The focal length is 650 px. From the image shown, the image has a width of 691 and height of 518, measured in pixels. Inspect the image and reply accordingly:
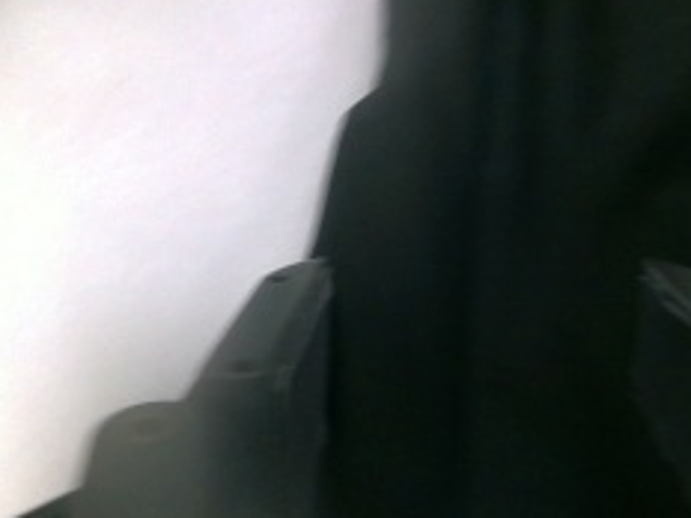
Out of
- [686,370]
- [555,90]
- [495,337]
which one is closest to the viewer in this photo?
[686,370]

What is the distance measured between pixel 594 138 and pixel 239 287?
0.313 ft

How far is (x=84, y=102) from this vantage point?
0.626 feet

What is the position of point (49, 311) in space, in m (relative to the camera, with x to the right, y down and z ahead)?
(-0.067, 0.012, 0.157)

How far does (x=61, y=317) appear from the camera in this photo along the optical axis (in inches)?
6.11

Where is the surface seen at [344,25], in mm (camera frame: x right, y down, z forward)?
(0, -68, 190)

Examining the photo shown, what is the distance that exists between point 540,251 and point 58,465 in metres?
0.11

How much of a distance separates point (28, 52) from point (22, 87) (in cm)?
1.5

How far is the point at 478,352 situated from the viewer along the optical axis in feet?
0.41

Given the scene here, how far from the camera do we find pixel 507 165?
15.4 centimetres

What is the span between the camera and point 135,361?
0.14 metres

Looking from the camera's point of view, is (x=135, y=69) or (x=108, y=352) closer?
(x=108, y=352)

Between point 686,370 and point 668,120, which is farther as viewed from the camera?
point 668,120

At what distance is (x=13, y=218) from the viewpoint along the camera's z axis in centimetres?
17.3

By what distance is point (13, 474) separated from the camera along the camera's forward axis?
136 mm

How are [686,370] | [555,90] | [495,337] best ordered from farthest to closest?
1. [555,90]
2. [495,337]
3. [686,370]

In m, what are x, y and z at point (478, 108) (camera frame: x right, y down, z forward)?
(0.034, -0.038, 0.162)

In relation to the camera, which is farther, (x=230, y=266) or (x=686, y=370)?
(x=230, y=266)

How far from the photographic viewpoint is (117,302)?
0.506 ft

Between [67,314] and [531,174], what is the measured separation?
0.372ft

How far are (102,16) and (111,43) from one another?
0.01 m

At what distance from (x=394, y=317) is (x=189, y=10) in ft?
0.42

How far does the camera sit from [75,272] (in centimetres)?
16.1
